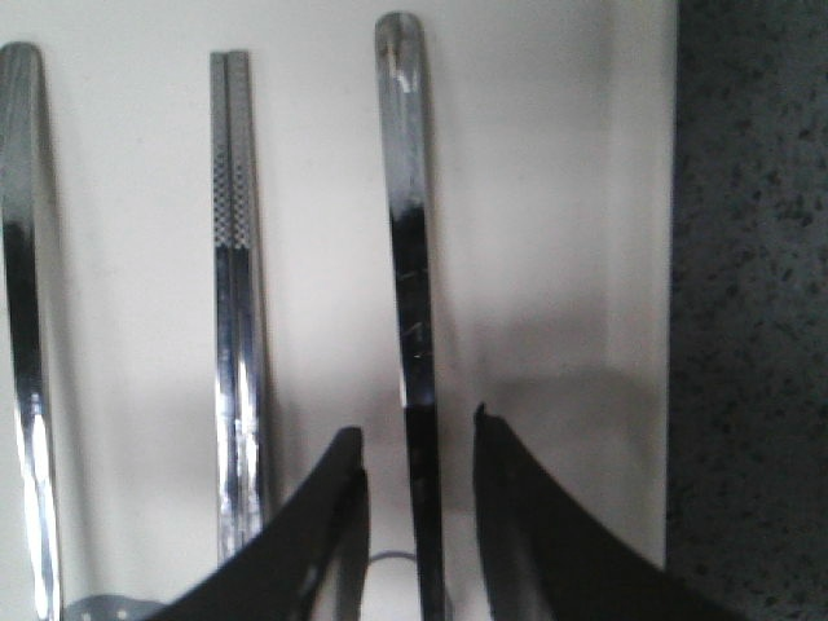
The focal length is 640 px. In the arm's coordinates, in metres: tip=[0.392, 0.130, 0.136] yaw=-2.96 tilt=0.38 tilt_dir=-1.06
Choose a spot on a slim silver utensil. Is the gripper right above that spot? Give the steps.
Slim silver utensil: pixel (27, 188)
Going straight down, the gripper lands at: (435, 447)
Error right in the image ≈ -0.086 m
Error up in the image ≈ 0.056 m
Image right, in the arm's axes = (cos(yaw), sin(yaw)) = (cos(-2.96), sin(-2.96)) = (-0.984, -0.181)
Image up, in the arm's axes = (-sin(yaw), cos(yaw)) = (0.181, -0.984)
Move = error right × image right + error up × image up = -0.086 × (-0.984, -0.181) + 0.056 × (0.181, -0.984) = (0.095, -0.040) m
New position = tip + move = (0.392, 0.130) + (0.095, -0.040) = (0.487, 0.090) m
Distance to move = √(0.095² + (-0.040)²) = 0.103 m
Lined up (within 0.02 m)? 0.103 ≥ 0.02, so no
